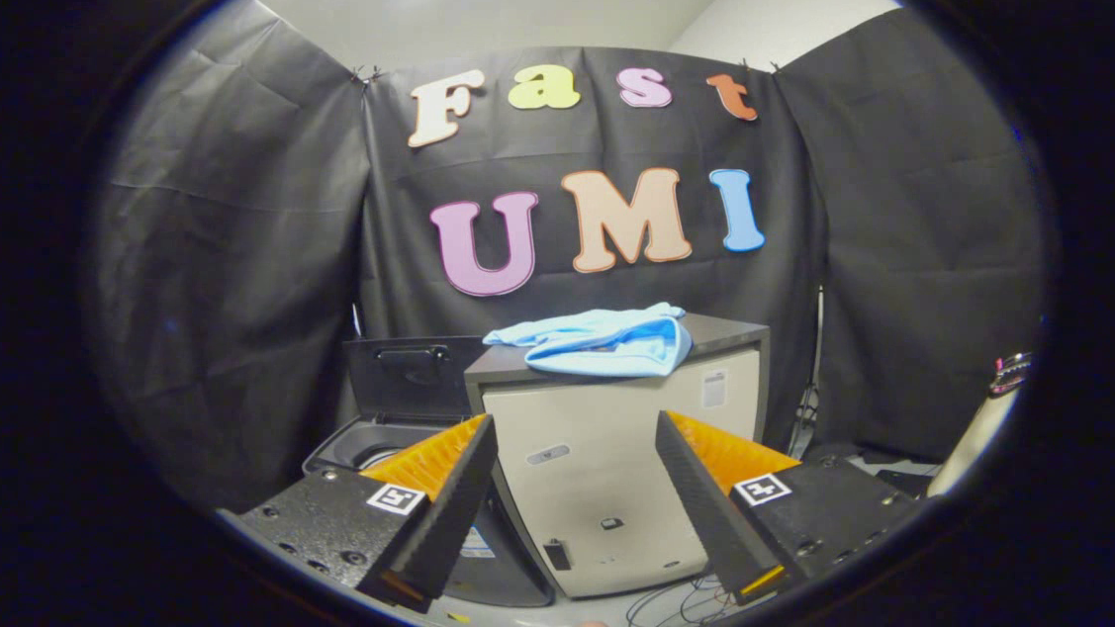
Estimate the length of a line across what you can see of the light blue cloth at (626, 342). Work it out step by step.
Physical size ≈ 18.1 cm
Edge pixels: (527, 353), (690, 336)
Size in the image = √((690 − 527)² + (353 − 336)²) = 164 px
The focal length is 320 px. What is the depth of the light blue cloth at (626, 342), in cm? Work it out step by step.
Depth = focal length × physical size ÷ size in the image = 320 × 18.1 ÷ 164 = 35.3 cm
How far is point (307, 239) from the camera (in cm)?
57.0
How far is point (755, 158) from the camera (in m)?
0.89
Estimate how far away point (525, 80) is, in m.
0.79
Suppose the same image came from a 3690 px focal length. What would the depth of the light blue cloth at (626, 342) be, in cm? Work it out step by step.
Depth = focal length × physical size ÷ size in the image = 3690 × 18.1 ÷ 164 = 407.2 cm
